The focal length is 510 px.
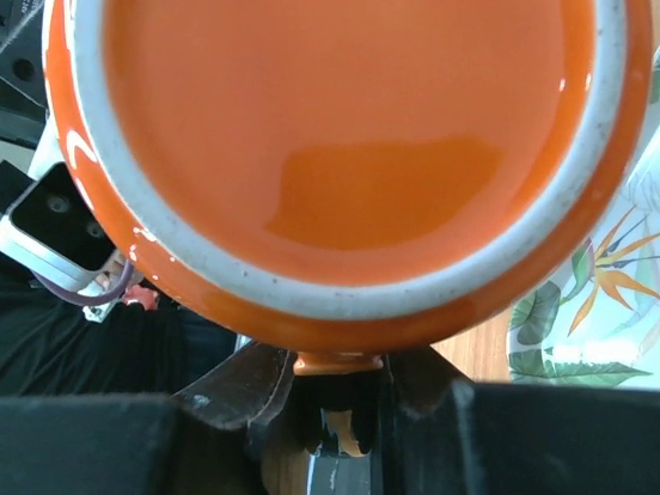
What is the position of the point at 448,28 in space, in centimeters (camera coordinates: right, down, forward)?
(1.8, -3.2, 7.4)

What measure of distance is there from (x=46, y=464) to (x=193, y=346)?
1039 mm

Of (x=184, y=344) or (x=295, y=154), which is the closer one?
(x=295, y=154)

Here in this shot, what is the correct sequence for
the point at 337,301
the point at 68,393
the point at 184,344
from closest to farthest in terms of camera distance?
the point at 337,301 → the point at 68,393 → the point at 184,344

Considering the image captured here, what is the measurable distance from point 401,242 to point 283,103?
26mm

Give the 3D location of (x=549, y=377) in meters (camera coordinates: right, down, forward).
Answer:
(0.122, 0.072, 0.281)

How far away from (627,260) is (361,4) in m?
0.23

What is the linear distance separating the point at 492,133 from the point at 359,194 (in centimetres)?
2.2

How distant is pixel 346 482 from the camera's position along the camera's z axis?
1.516 feet

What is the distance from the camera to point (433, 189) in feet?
0.24

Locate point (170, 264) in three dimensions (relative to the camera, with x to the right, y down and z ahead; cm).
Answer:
(-2.2, 0.2, 7.2)

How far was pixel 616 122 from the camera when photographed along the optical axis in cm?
7.3

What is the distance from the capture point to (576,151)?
2.83 inches

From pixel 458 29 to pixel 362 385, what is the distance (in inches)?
2.57

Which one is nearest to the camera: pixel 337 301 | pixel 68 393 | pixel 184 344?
pixel 337 301

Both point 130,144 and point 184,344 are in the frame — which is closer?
point 130,144

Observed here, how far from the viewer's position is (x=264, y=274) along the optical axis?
7.1 centimetres

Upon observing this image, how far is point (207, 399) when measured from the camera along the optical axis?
7.1 cm

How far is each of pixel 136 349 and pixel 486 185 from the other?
0.98m

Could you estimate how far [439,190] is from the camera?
0.245 feet

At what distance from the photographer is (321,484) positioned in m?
0.50

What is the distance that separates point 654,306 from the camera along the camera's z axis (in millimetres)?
234
